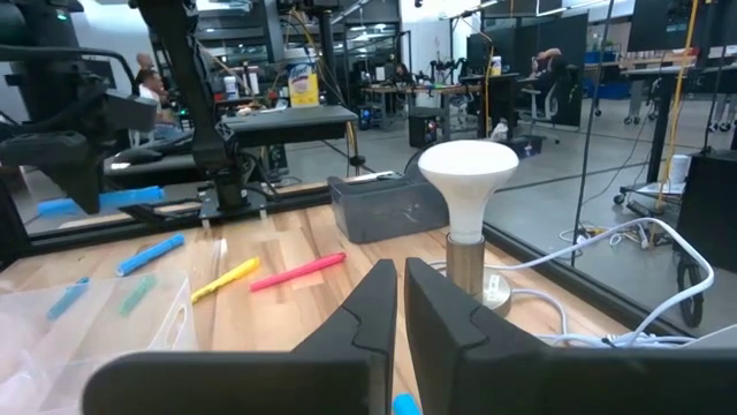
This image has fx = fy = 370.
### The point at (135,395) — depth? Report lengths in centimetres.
3.5

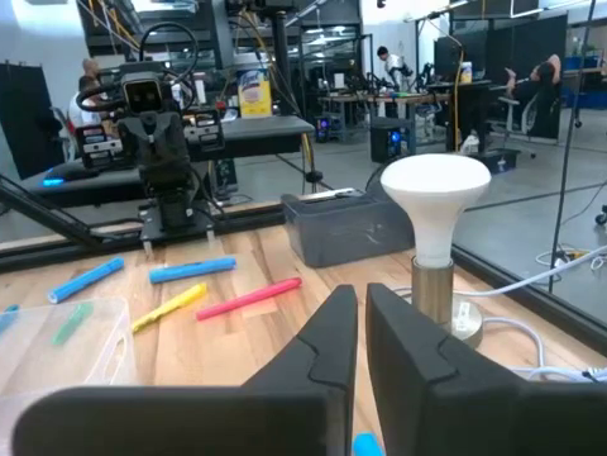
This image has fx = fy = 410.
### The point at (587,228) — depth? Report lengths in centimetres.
278.0

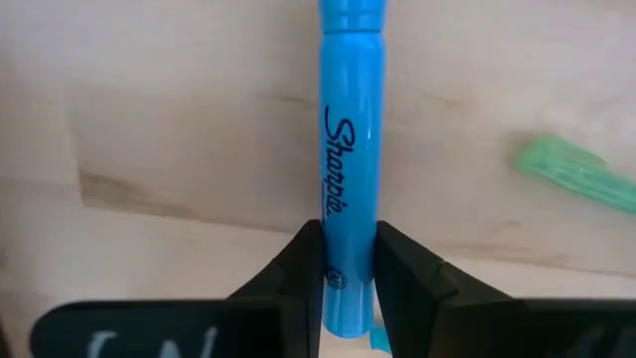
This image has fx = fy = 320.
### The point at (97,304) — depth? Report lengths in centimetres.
3.5

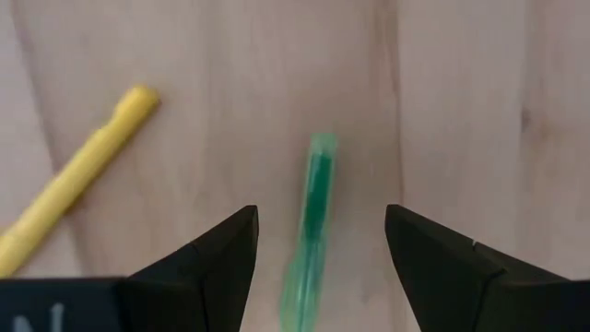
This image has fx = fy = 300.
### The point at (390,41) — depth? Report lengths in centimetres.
10.8

